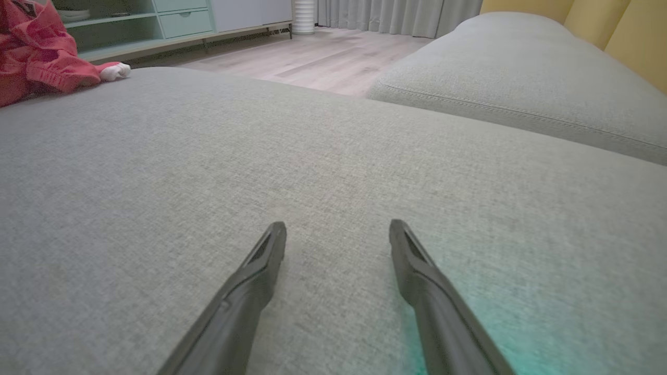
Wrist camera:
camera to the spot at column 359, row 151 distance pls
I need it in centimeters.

17.0

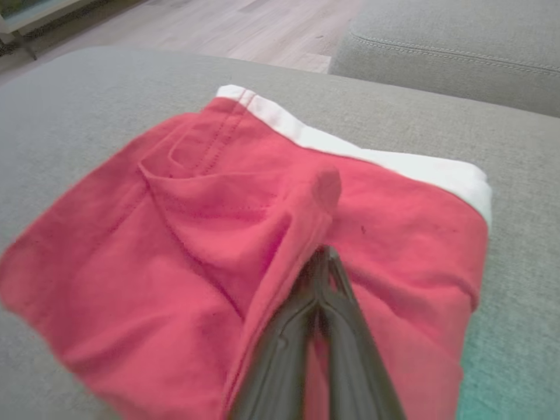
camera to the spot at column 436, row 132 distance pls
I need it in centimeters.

20.0

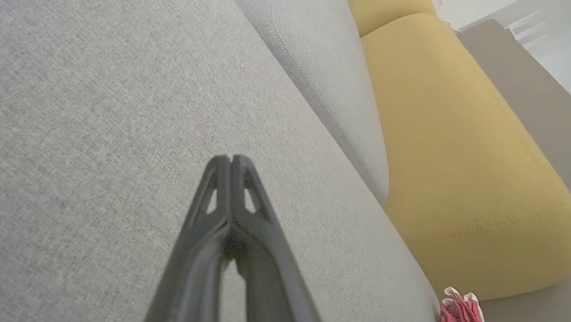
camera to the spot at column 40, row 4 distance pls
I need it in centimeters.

15.4

